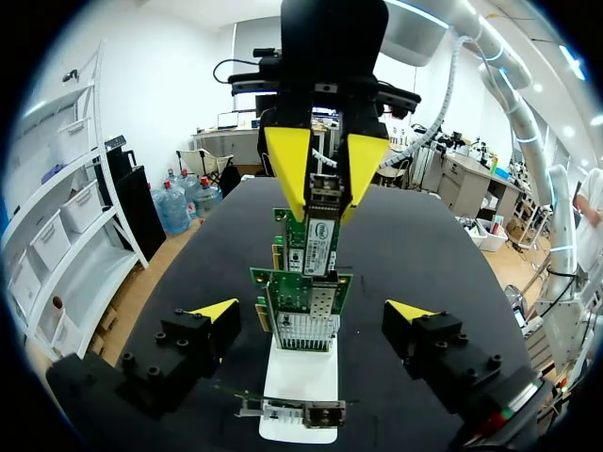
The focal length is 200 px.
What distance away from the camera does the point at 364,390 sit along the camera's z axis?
16.6 centimetres

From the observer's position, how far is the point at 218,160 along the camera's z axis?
1.84m

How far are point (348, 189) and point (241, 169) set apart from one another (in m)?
3.26

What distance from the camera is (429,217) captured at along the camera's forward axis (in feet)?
1.58

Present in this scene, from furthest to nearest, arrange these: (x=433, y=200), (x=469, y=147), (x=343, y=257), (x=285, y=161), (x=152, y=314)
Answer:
(x=469, y=147)
(x=433, y=200)
(x=343, y=257)
(x=152, y=314)
(x=285, y=161)

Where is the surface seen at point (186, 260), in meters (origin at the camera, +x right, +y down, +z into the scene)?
(-0.235, 0.057, 0.317)

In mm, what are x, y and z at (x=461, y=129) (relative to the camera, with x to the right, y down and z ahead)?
(2355, -1580, 2136)

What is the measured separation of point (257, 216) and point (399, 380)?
42.4 cm

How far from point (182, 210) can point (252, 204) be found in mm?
1406

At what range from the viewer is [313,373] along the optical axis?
18.2 cm

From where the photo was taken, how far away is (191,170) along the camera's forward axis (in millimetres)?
1818

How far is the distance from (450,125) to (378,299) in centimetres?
327.3

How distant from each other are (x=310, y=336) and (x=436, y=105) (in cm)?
334.0

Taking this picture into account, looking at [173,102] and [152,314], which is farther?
[173,102]

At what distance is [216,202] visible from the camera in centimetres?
145.1

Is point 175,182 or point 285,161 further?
point 175,182

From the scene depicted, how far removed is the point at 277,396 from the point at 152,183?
2255mm

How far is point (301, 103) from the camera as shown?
0.396ft

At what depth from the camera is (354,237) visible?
0.40 meters

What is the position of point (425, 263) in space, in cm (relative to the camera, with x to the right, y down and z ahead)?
(22.5, 6.5, 34.1)

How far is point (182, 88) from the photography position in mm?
1572

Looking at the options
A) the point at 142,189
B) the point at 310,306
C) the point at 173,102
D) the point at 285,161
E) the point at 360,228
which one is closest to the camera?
the point at 285,161
